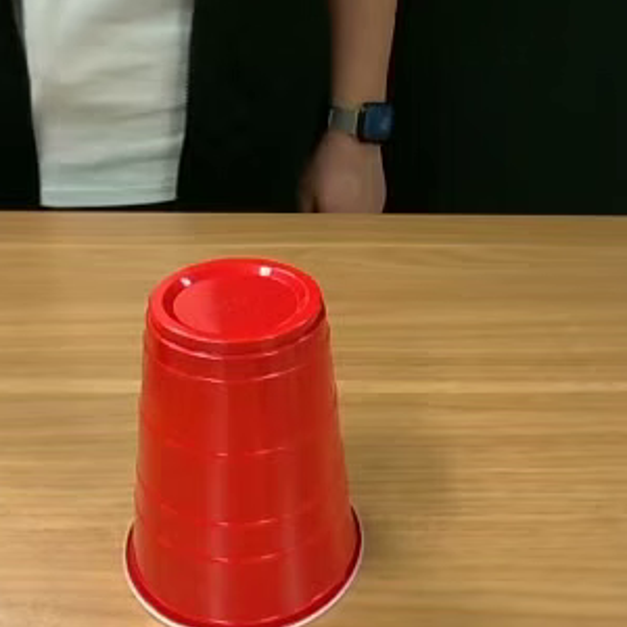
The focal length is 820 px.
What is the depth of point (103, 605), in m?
0.298
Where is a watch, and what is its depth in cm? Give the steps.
Location: (366, 120)
Edges: (329, 123), (393, 123)
Apparent size = 393 - 329 = 64 px
True size ≈ 5.7 cm
Depth = focal length × true size / apparent size = 820 × 5.7 / 64 = 73.0 cm
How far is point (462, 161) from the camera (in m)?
0.775
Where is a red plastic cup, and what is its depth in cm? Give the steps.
Location: (241, 548)
Edges: (138, 449), (341, 449)
Apparent size = 341 - 138 = 203 px
True size ≈ 7.2 cm
Depth = focal length × true size / apparent size = 820 × 7.2 / 203 = 29.1 cm
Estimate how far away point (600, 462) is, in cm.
37.2
